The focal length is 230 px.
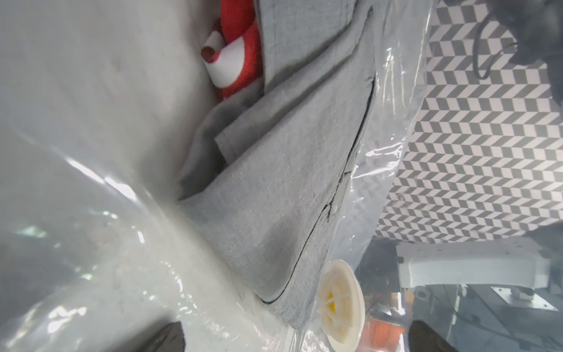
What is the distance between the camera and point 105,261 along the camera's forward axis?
0.058 metres

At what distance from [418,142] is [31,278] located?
52.7 cm

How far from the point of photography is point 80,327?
0.177ft

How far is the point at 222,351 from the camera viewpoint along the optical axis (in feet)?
0.413

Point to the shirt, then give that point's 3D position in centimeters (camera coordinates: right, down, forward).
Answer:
[284, 189], at (0.1, 0.6, 10.4)

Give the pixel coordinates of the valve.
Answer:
[341, 306]

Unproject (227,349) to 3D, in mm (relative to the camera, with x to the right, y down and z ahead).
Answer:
(-32, 95, 131)

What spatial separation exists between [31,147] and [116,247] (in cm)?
3.0

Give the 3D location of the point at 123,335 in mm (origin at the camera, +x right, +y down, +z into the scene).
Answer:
(-47, 44, 65)

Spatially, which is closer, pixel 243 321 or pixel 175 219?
pixel 175 219

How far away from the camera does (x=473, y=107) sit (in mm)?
412

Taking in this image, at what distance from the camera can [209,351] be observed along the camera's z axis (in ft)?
0.370

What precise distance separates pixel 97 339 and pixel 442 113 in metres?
0.523

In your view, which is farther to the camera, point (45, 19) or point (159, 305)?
point (159, 305)

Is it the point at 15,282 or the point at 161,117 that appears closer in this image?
the point at 15,282

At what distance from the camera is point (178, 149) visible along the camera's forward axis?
7.4 centimetres

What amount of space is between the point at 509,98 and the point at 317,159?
0.442 m

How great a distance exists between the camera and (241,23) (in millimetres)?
72

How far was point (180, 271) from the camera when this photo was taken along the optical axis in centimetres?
8.5
